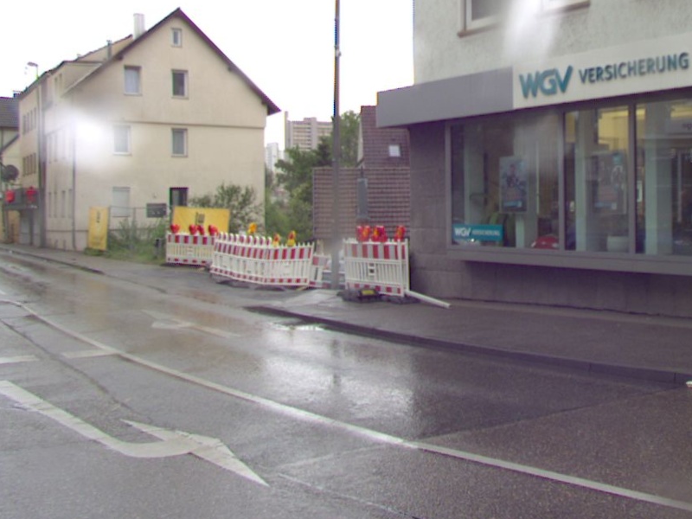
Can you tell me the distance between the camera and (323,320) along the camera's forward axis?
44.9ft

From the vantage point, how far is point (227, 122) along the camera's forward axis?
1763 inches

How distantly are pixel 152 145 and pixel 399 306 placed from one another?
101ft

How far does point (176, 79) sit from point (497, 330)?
1482 inches

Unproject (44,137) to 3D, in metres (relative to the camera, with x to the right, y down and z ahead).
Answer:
(-16.58, -6.67, 49.23)

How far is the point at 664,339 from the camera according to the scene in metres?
10.0

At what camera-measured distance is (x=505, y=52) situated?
45.7 ft

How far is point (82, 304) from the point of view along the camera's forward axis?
42.1 meters

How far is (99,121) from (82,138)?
109 cm

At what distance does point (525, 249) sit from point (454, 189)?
6.36ft

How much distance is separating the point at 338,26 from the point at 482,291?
24.8ft

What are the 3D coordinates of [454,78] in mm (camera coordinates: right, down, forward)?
(1838, -2983, 14361)

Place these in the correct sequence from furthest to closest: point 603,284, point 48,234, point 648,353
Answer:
1. point 48,234
2. point 603,284
3. point 648,353

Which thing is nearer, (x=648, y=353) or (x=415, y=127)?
(x=648, y=353)

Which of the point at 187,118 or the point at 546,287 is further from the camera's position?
the point at 187,118

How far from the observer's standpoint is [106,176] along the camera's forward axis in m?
42.3

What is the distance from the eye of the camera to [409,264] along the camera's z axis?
604 inches

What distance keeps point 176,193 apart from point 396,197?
12141mm

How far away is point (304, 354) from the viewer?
65.7ft

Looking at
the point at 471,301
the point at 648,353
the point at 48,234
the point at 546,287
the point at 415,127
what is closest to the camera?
the point at 648,353

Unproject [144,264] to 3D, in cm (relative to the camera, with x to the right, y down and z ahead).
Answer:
(-709, 12, 3141)

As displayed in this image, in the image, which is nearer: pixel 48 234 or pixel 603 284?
pixel 603 284

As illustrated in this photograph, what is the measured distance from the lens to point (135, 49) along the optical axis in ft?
139
